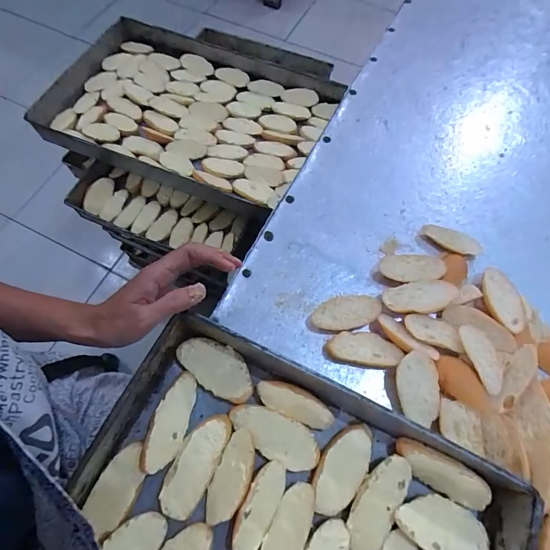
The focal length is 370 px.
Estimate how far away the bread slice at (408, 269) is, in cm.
45.1
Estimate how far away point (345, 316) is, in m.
0.423
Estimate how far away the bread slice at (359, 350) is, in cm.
41.6
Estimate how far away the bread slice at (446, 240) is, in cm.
47.6
